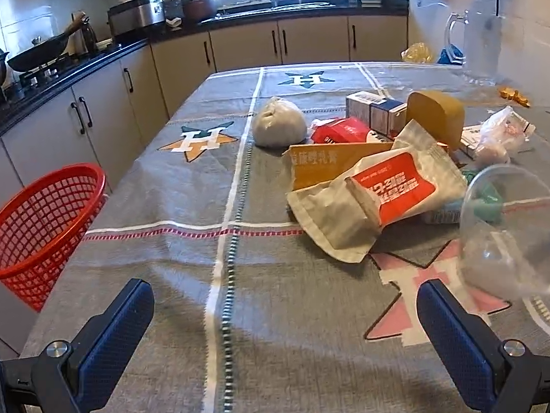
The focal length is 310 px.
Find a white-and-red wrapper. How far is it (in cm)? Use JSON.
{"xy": [393, 191], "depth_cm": 20.5}
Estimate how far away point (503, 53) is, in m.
0.683
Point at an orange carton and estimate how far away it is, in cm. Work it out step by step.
Location: (324, 163)
Opposite edges: (291, 169), (392, 144)
Apparent size = sqrt((392 - 291)^2 + (169 - 144)^2) = 104 px
Actual size ≈ 8.2 cm
Depth = focal length * actual size / apparent size = 310 * 8.2 / 104 = 24.4 cm
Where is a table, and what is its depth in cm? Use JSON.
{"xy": [186, 385], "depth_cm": 13.8}
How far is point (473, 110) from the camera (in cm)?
40.4
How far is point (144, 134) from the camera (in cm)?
146.7
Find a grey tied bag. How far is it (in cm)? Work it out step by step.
Location: (279, 122)
Opposite edges: (251, 123), (307, 123)
Apparent size = 307 - 251 = 56 px
Actual size ≈ 6.2 cm
Depth = focal length * actual size / apparent size = 310 * 6.2 / 56 = 34.3 cm
